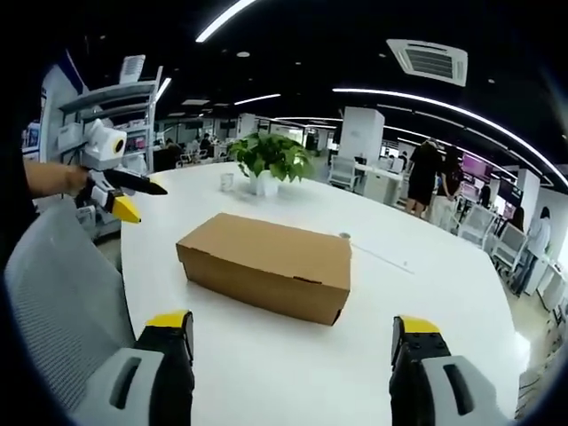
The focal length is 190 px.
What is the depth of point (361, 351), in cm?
23.3
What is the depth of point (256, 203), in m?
0.767
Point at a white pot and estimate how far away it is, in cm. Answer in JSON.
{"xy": [263, 185], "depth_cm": 83.3}
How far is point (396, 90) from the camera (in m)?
2.651
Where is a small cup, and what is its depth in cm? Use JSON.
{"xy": [227, 177], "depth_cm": 86.4}
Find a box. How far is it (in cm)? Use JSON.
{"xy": [288, 271], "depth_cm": 26.3}
